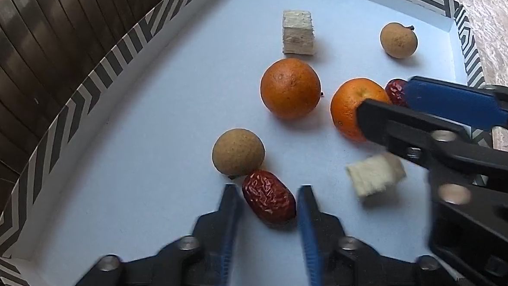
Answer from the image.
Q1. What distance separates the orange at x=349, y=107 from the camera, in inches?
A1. It's 5.0 inches away.

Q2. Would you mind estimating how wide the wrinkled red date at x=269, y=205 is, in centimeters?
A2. I'd say 1.8 centimeters.

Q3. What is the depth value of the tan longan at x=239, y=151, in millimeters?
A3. Its depth is about 120 millimeters.

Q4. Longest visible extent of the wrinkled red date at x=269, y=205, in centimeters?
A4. About 2.8 centimeters, I think.

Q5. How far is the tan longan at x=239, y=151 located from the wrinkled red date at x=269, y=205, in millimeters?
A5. Around 28 millimeters.

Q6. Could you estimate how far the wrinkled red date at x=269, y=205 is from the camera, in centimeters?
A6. The camera is 11.3 centimeters from the wrinkled red date at x=269, y=205.

